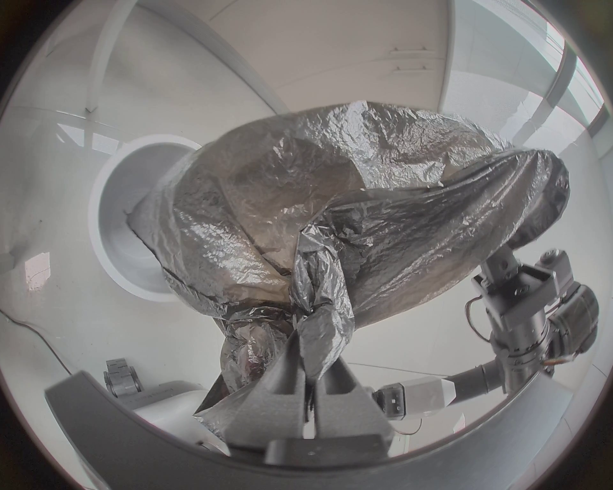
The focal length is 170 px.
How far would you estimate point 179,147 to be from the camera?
0.184 metres

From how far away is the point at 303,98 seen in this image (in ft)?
1.880

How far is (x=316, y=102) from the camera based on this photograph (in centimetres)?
59.3

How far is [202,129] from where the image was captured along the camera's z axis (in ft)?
1.335

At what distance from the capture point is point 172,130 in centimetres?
32.1

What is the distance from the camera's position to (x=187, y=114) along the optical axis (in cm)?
34.6

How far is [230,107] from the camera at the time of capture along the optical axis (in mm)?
478

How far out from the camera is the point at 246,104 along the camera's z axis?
1.782 ft

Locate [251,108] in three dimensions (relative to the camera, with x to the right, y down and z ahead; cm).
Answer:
(-23.8, -59.4, 57.4)

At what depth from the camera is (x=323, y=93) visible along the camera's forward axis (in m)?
0.536

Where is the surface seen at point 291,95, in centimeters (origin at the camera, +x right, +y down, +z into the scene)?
(-6.4, -64.2, 55.9)
